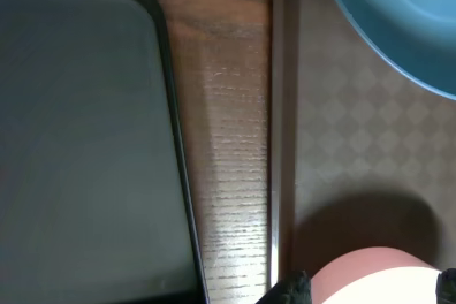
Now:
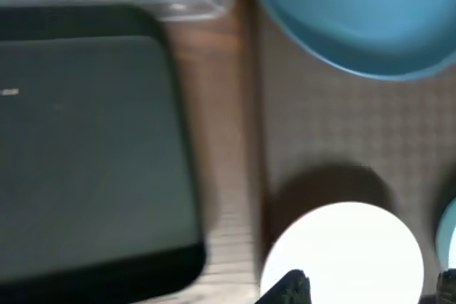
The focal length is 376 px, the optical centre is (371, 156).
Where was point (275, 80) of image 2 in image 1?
[314, 75]
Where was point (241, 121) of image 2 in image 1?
[261, 130]
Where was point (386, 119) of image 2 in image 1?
[451, 136]
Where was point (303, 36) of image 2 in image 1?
[367, 22]
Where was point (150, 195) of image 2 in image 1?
[130, 225]
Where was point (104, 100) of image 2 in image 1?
[58, 91]
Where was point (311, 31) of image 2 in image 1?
[374, 10]
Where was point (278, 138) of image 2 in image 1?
[309, 156]
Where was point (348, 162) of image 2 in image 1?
[396, 190]
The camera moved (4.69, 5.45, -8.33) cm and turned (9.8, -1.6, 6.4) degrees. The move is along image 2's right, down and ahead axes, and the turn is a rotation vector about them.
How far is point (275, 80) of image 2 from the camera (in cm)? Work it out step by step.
In image 1: (314, 75)
Lens distortion: small
Without the rotation = (314, 75) rotated by (-9.8, 1.6, -6.4) degrees = (321, 147)
Parallax in y = 147 - 80 = 67 px
Pixels from centre = 147 - 156 = -9 px
Depth = (focal length × move down - pixels from centre × move ahead) / parallax = (376 × 5.45 - (-9) × (-8.33)) / 67 = (2049.2 - 74.97) / 67 = 1974.23 / 67 = 29.5 cm
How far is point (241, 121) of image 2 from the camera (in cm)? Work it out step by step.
In image 1: (261, 130)
Lens distortion: small
Without the rotation = (261, 130) rotated by (-9.8, 1.6, -6.4) degrees = (273, 206)
Parallax in y = 206 - 121 = 85 px
Pixels from centre = 206 - 156 = 50 px
Depth = (focal length × move down - pixels from centre × move ahead) / parallax = (376 × 5.45 - 50 × (-8.33)) / 85 = (2049.2 - (-416.5)) / 85 = 2465.7 / 85 = 29.0 cm
